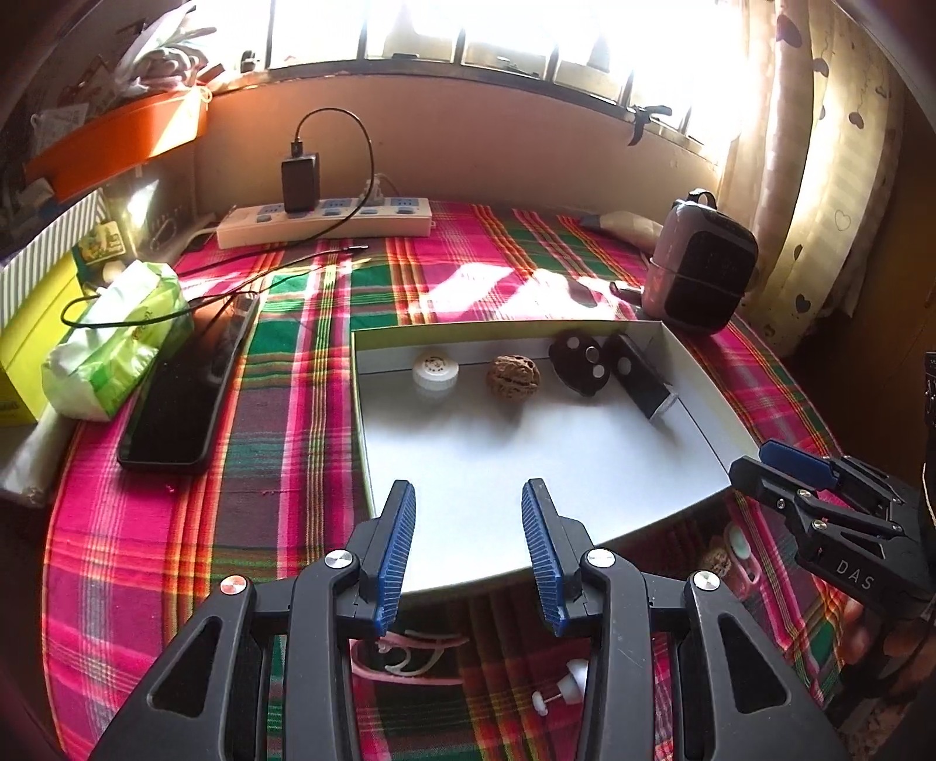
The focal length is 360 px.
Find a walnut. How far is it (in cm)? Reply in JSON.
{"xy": [513, 378], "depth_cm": 20.8}
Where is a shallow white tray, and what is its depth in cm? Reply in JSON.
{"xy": [527, 457], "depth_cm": 19.9}
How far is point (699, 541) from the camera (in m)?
0.18
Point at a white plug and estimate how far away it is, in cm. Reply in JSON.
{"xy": [562, 685], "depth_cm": 10.9}
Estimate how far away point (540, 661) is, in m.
0.13
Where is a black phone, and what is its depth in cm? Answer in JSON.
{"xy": [188, 387], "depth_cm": 18.2}
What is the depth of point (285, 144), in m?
0.37
